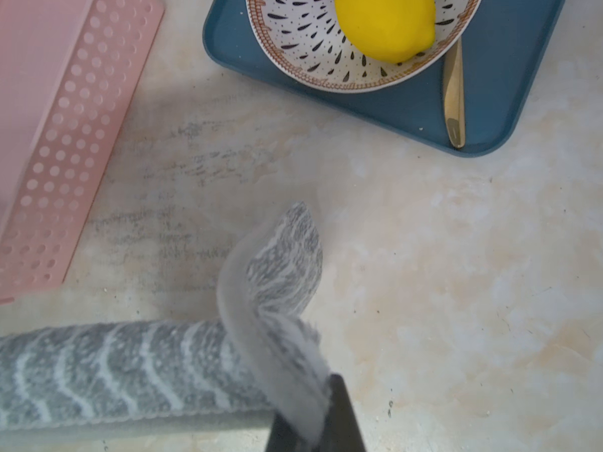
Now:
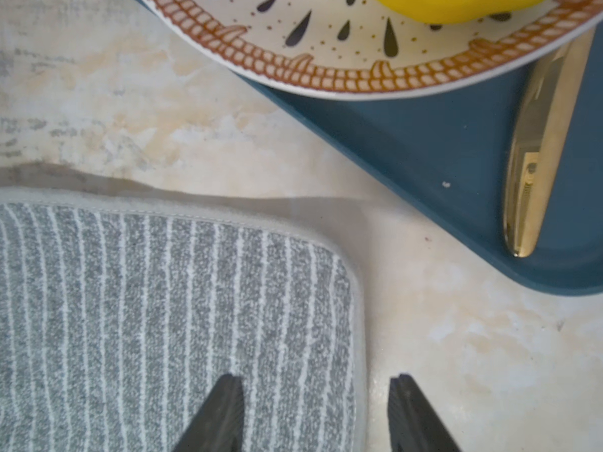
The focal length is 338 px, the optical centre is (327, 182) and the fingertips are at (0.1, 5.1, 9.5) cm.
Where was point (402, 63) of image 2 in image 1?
[390, 75]
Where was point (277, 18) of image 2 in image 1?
[336, 75]
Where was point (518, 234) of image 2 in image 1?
[456, 138]
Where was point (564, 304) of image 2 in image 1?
[488, 168]
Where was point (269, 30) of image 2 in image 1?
[335, 78]
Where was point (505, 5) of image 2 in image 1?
[419, 49]
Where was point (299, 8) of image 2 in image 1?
[344, 71]
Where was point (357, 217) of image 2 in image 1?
[383, 156]
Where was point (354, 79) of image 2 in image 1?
[373, 83]
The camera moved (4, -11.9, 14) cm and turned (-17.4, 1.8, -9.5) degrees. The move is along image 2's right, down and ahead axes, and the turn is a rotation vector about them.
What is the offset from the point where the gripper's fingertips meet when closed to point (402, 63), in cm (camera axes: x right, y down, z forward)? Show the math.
In image 1: (390, 75)
Lens distortion: small, but non-square pixels can throw off triangulation
Estimated depth ≈ 11.0 cm
Right of the camera ≈ 2.4 cm
Down from the camera ≈ -3.6 cm
From the fingertips = (right, down, depth) - fingertips = (2.4, -3.6, 11.0) - (0.1, 5.1, 9.5) = (2.3, -8.7, 1.5) cm
Between the fingers? no
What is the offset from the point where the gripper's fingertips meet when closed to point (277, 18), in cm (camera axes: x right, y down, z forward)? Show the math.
In image 1: (336, 75)
Lens distortion: small
Without the rotation = (336, 75) rotated by (17.4, -1.8, 9.5) degrees = (356, -51)
Disparity in x = 356 - 277 = 79 px
Pixels from centre = 356 - 327 = 29 px
Depth = (focal length × move right - pixels from centre × move ahead) / disparity = (338 × 4 - 29 × 14) / 79 = (1352 - 406) / 79 = 946 / 79 = 12.0 cm
Right of the camera ≈ -1.8 cm
Down from the camera ≈ -5.4 cm
From the fingertips = (right, down, depth) - fingertips = (-1.8, -5.4, 12.0) - (0.1, 5.1, 9.5) = (-1.9, -10.5, 2.5) cm
Between the fingers? no
